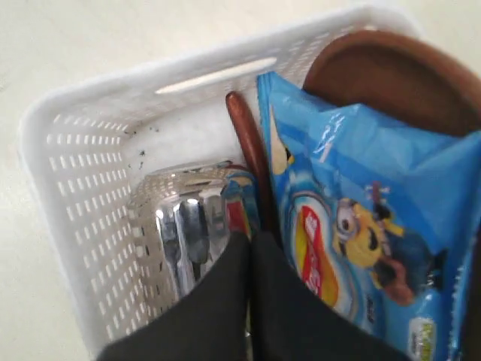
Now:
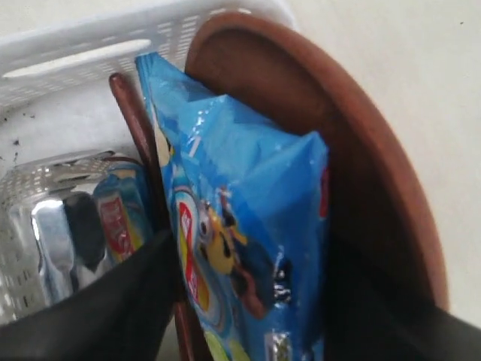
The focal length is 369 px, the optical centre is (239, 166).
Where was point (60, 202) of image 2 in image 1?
[191, 203]
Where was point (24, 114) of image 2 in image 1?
[150, 128]
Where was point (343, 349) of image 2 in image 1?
on the gripper
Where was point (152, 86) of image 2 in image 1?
[274, 101]
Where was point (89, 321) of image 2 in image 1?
on the gripper
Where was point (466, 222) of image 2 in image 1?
out of view
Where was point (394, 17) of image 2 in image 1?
out of view
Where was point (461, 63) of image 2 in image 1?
out of view
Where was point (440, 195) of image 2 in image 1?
out of view
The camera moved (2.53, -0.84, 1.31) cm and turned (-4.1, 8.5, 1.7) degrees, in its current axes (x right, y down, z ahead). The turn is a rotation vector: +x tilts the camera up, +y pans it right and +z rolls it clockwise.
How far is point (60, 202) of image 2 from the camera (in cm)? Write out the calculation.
Match in image 1: (191, 203)
Lens distortion: small
Without the rotation = (191, 203) rotated by (4.1, -8.5, -1.7) degrees = (135, 179)
Disparity in x = 135 - 60 = 75 px
Pixels from centre = 135 - 239 = -104 px
Depth = (focal length * move right - pixels from centre * move ahead) / disparity = (369 * 2.53 - (-104) * 1.31) / 75 = (933.57 - (-136.24)) / 75 = 1069.81 / 75 = 14.3 cm
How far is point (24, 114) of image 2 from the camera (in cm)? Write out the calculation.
Match in image 1: (150, 128)
Lens distortion: small
Without the rotation = (150, 128) rotated by (4.1, -8.5, -1.7) degrees = (87, 102)
Disparity in x = 87 - 24 = 63 px
Pixels from centre = 87 - 239 = -152 px
Depth = (focal length * move right - pixels from centre * move ahead) / disparity = (369 * 2.53 - (-152) * 1.31) / 63 = (933.57 - (-199.12)) / 63 = 1132.69 / 63 = 18.0 cm
